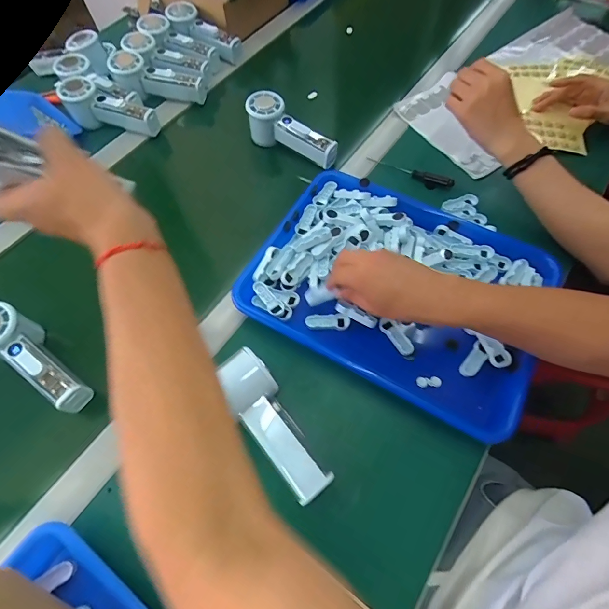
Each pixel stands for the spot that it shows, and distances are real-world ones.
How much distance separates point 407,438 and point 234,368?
7.65 inches

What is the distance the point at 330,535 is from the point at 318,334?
0.666ft

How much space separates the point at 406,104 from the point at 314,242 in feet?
1.09

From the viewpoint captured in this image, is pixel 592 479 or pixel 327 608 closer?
pixel 327 608

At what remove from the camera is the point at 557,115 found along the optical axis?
54.8 centimetres

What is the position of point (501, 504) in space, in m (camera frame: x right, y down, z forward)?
(0.217, 0.221, 0.394)

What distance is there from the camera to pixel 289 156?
1.852ft

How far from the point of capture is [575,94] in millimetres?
551

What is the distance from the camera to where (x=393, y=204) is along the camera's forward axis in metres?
0.47

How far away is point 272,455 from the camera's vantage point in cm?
34.2

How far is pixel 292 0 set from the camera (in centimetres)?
69.5

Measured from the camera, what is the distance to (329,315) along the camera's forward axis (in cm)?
42.4

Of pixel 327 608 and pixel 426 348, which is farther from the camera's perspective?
pixel 426 348

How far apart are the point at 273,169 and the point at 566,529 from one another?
0.60 metres

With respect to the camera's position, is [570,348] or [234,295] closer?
[570,348]

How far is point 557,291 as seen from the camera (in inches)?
12.82

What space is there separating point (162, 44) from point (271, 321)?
1.805ft

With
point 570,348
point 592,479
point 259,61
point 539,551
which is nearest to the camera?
point 570,348

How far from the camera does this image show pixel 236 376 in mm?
354

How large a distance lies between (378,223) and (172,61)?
1.489ft

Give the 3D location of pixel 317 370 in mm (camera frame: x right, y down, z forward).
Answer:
(15, 76, 413)

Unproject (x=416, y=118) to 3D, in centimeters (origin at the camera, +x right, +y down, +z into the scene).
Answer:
(18.8, -31.4, 60.2)

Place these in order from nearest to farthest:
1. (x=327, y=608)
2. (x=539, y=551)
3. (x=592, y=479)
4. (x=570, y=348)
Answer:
(x=327, y=608), (x=570, y=348), (x=539, y=551), (x=592, y=479)
